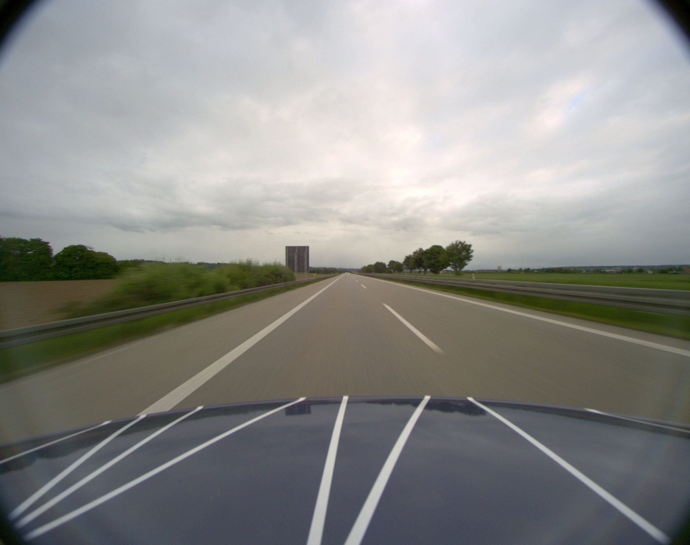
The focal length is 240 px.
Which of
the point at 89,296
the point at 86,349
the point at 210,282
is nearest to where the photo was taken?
the point at 86,349

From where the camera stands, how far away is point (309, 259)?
45.6 metres

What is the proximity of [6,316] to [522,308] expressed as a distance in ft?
122

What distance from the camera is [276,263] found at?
3100 cm

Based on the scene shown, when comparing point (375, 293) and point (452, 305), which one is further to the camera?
point (375, 293)

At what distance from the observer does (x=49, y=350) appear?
516 centimetres

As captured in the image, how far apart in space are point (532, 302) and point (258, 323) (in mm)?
10369

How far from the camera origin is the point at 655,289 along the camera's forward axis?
59.7 ft

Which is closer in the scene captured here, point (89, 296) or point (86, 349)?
point (86, 349)

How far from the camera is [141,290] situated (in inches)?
494

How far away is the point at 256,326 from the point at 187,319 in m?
2.50

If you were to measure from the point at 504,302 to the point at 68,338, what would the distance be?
1392 cm

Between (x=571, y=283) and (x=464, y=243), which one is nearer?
(x=571, y=283)

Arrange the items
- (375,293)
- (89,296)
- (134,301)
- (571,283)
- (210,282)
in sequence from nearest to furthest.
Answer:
(134,301)
(210,282)
(375,293)
(571,283)
(89,296)

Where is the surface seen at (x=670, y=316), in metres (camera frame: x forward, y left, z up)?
(5.32, -7.11, -0.89)

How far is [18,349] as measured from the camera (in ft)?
13.6

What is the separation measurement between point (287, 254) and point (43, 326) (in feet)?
99.0

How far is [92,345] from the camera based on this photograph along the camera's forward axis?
5.31m

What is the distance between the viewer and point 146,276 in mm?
12846

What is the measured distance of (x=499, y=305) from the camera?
1034 centimetres

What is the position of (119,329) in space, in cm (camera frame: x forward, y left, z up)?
(594, 556, -133)

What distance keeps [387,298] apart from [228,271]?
587 inches

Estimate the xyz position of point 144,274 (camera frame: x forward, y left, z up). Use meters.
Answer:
(13.62, 11.34, 0.03)
